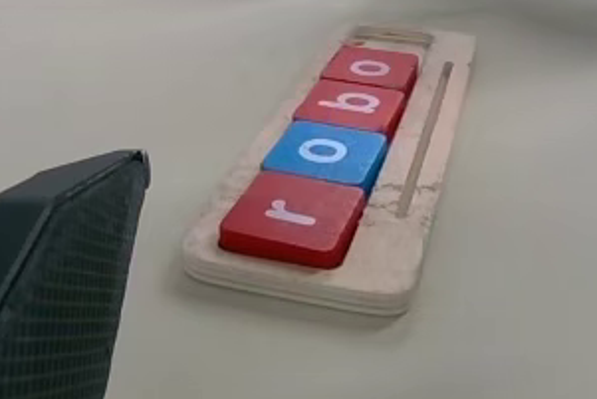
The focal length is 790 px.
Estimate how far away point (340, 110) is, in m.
0.253
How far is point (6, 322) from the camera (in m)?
0.063
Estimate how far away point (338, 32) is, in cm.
32.5
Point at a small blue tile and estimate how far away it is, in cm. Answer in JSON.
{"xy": [344, 155], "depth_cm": 22.7}
